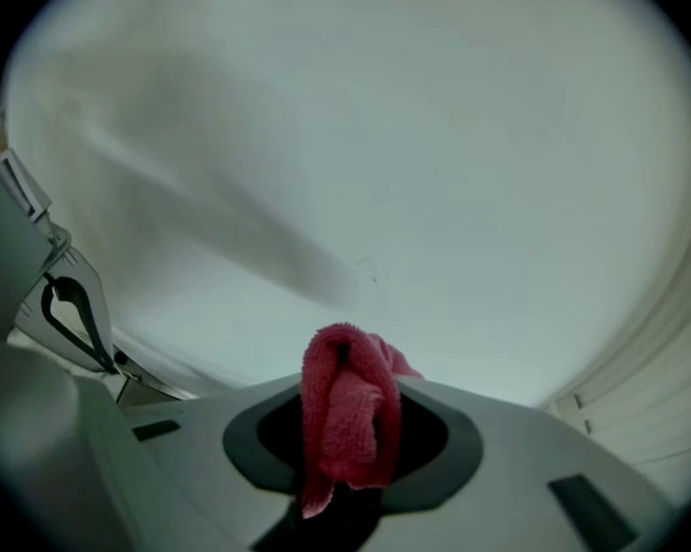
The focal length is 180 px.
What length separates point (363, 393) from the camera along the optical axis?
0.067 m

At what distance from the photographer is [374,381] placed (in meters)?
0.072

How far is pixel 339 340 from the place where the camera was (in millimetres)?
83

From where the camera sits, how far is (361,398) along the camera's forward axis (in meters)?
0.066

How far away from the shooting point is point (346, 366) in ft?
0.273
